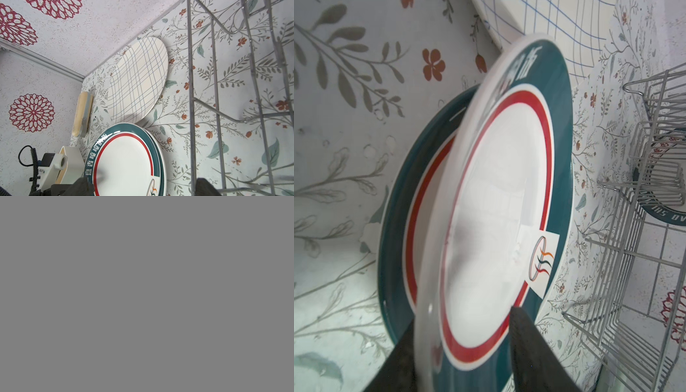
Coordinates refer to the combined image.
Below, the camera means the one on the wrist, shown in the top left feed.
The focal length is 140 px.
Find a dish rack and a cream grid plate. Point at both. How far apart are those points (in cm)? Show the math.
Dish rack: at (261, 115), depth ≈ 17.7 cm
Cream grid plate: at (138, 82), depth ≈ 40.9 cm
Gap in the image plane ≈ 18.0 cm
Depth gap = 40.9 − 17.7 = 23.2 cm
Distance = √(gap in the image plane² + depth gap²) = √(18.0² + 23.2²) = 29.4 cm
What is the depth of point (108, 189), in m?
0.346
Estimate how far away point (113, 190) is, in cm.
33.8
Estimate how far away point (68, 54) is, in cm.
67.0
